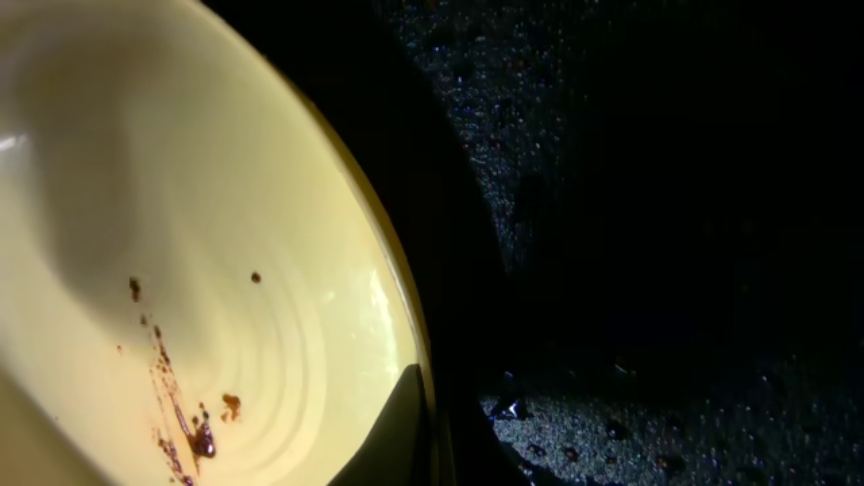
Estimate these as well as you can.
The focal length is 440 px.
Would panning the wrist camera slightly right bring the pale yellow plate at (203,189) nearer the image centre? -> no
If this photo were cropped to just its left half, would most of the round black tray at (648,270) survive the crop? -> no
Would the round black tray at (648,270) sit on the right once the photo is rotated through 180 degrees? -> no
